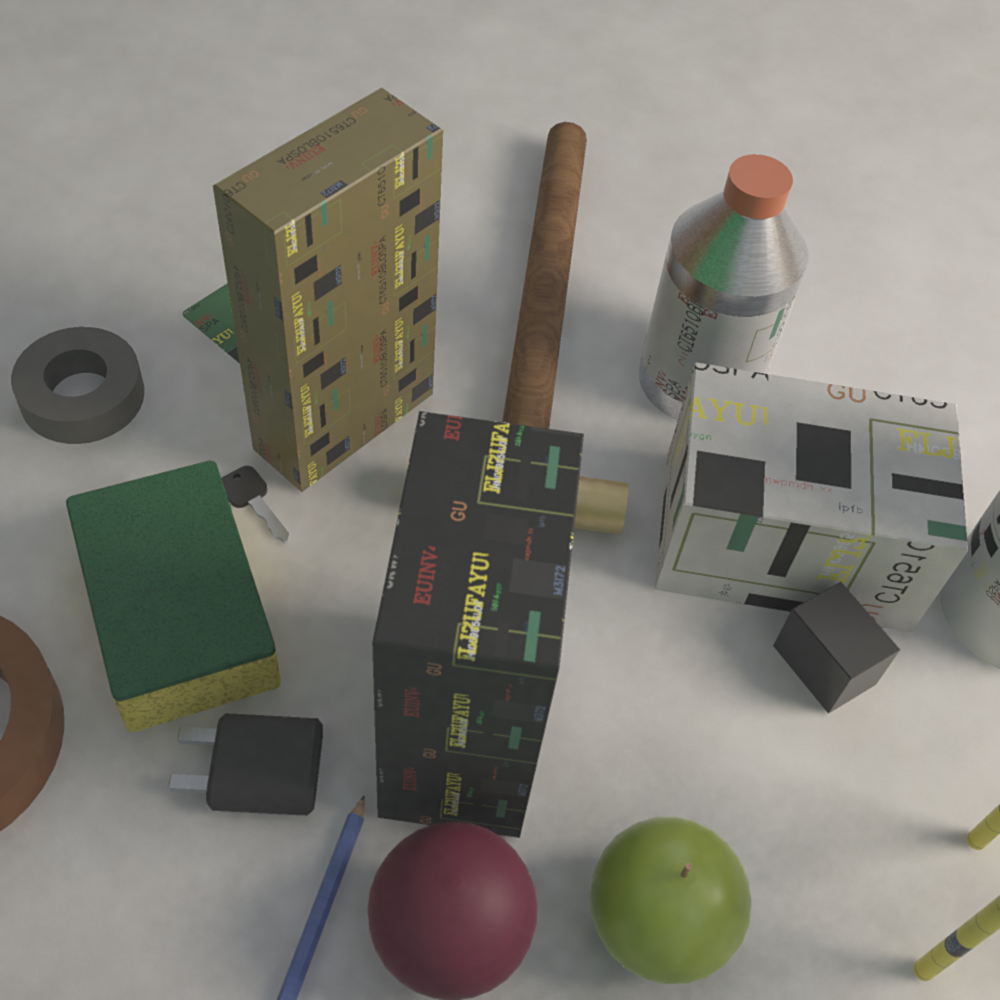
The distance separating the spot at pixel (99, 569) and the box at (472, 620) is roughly 22.2cm.
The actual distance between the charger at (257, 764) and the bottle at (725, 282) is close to 30.9cm.
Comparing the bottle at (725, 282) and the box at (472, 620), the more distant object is the bottle.
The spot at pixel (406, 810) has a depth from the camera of 53.7cm.
